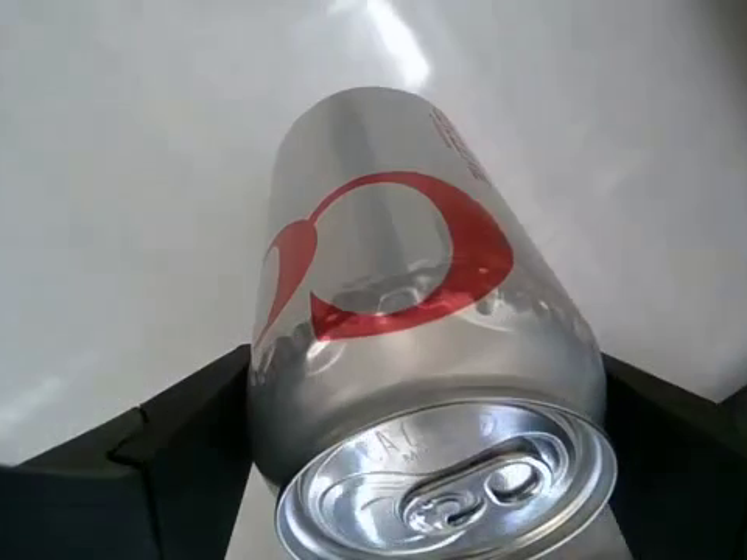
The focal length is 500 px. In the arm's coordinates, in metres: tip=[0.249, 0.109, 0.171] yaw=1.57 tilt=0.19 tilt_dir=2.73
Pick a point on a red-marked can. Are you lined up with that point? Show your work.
Red-marked can: at (413, 374)
Going straight down, the gripper lands at: (421, 366)
Error right in the picture ≈ -0.008 m
Error up in the picture ≈ 0.013 m
Picture right, in the arm's axes = (cos(yaw), sin(yaw)) = (cos(1.57), sin(1.57)) = (0.001, 1.000)
Picture up, in the arm's axes = (-sin(yaw), cos(yaw)) = (-1.000, 0.001)
Move = error right × picture right + error up × picture up = -0.008 × (0.001, 1.000) + 0.013 × (-1.000, 0.001) = (-0.013, -0.008) m
Goal = tip + move = (0.249, 0.109) + (-0.013, -0.008) = (0.236, 0.101) m
Length of the move = √((-0.013)² + (-0.008)²) = 0.015 m
Lined up (within 0.02 m)? 0.015 < 0.02, so yes
